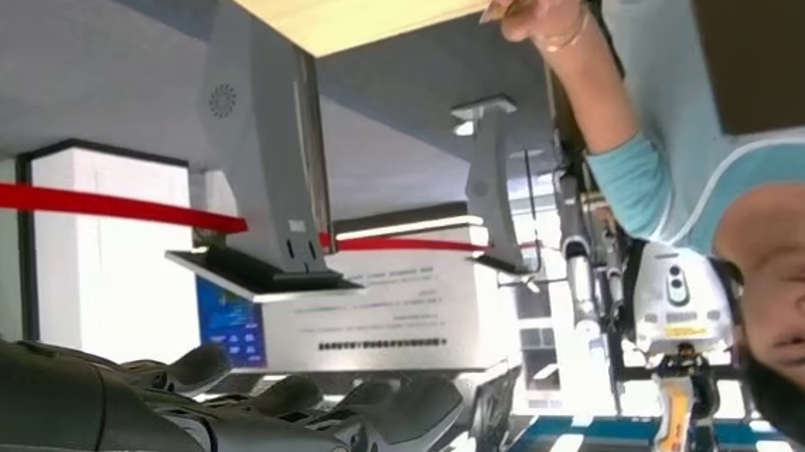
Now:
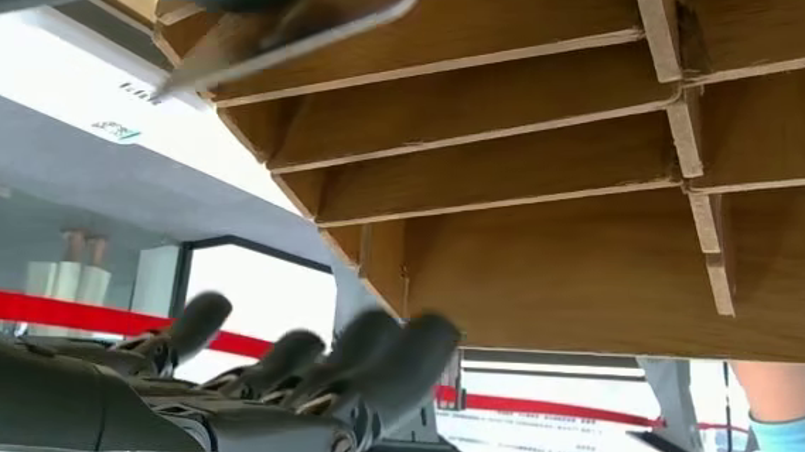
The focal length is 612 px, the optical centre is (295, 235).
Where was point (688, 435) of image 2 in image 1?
[512, 251]
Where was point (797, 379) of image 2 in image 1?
[620, 112]
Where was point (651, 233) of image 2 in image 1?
out of view
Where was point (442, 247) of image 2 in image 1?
out of view
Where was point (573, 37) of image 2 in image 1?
out of view
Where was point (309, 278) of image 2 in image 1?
[160, 173]
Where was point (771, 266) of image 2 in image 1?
out of view
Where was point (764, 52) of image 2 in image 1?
out of view
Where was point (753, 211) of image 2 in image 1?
out of view
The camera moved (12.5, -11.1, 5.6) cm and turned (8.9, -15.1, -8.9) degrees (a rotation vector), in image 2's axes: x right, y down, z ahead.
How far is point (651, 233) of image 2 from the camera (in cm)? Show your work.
Same point in image 1: out of view, so can't triangulate
Estimated depth: about 17.8 cm
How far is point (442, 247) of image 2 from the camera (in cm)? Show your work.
Same point in image 1: out of view, so can't triangulate
Estimated depth: about 21.8 cm
